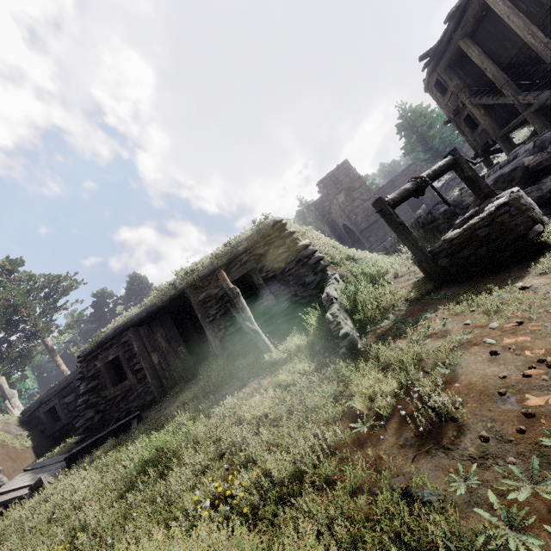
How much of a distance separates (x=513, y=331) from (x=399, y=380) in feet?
3.95

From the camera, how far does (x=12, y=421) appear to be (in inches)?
475

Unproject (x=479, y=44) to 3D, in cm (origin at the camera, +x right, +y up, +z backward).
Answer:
(1123, 1270, -1513)

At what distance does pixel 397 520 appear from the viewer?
5.56 ft

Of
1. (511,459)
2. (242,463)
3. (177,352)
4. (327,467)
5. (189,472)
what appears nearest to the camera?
(511,459)

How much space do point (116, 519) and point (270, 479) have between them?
7.39ft

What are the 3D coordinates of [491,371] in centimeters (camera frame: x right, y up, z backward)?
(191, -85, -244)

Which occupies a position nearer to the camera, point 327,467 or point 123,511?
point 327,467

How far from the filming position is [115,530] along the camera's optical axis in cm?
320

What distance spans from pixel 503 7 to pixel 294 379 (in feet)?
54.4

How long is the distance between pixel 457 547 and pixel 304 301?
19.2ft

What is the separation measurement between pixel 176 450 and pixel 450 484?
374 cm

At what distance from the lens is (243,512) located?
2350 mm

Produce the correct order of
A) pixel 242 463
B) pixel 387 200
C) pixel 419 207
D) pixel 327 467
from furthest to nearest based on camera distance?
pixel 419 207 → pixel 387 200 → pixel 242 463 → pixel 327 467

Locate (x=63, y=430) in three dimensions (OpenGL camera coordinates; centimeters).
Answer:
(-957, -697, -1242)

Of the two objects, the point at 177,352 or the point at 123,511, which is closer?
the point at 123,511

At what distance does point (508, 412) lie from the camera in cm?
201

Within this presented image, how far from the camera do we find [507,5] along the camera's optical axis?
35.9ft

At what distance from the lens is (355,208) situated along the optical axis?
73.5 feet

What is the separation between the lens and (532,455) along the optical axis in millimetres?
1691

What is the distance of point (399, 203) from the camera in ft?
16.6

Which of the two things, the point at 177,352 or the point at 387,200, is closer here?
the point at 387,200

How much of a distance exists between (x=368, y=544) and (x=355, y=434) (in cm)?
104
